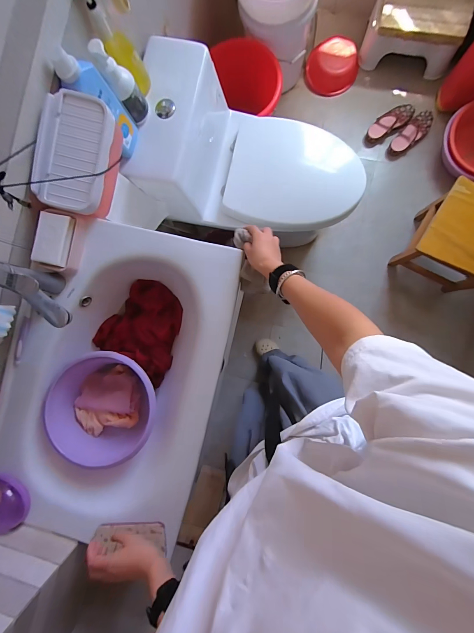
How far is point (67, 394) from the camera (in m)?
0.616
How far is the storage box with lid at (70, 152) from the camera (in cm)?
60.8
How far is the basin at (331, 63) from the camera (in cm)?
134.7
